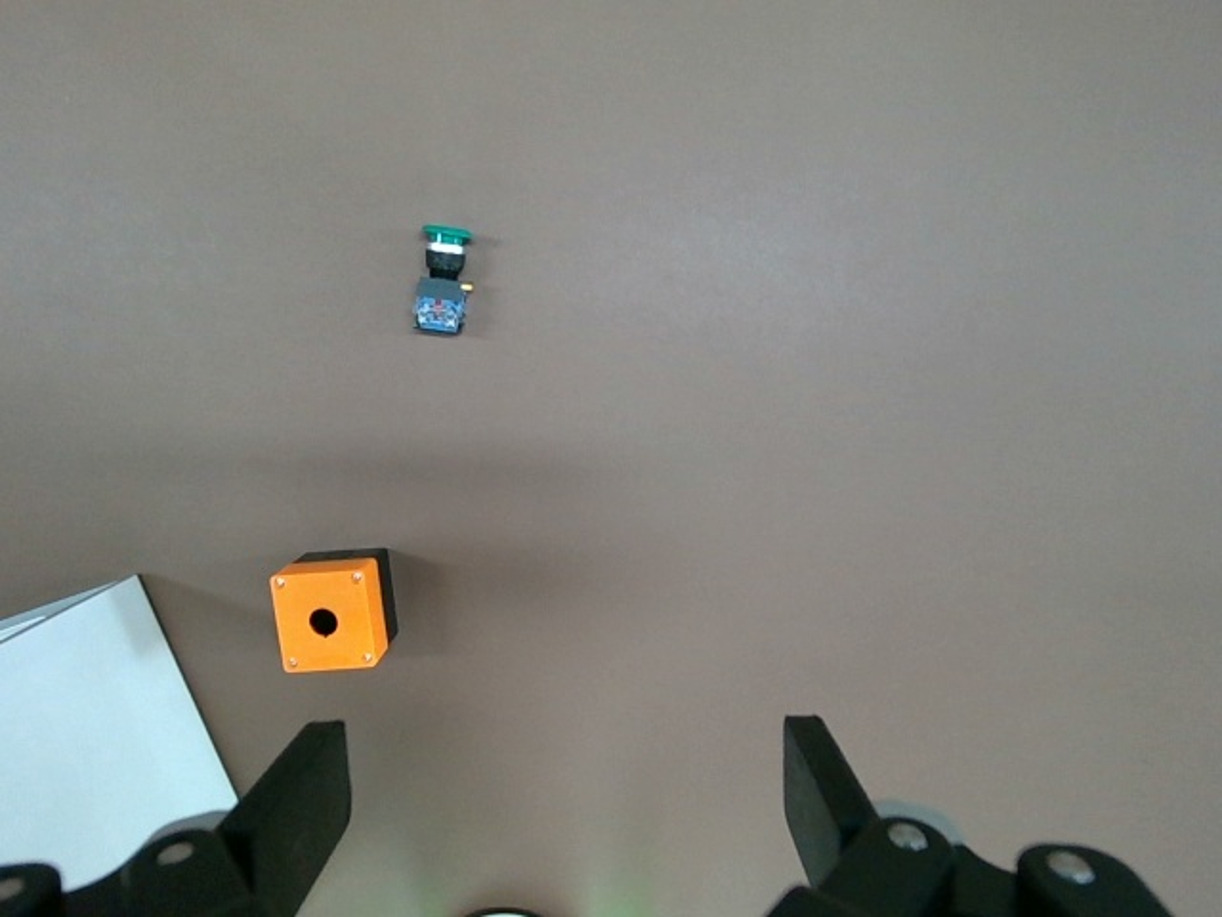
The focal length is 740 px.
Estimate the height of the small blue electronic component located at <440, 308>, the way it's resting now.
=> 2.6 centimetres
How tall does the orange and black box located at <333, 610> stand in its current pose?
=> 6.5 centimetres
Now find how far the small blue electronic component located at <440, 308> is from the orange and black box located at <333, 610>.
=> 24.0 centimetres
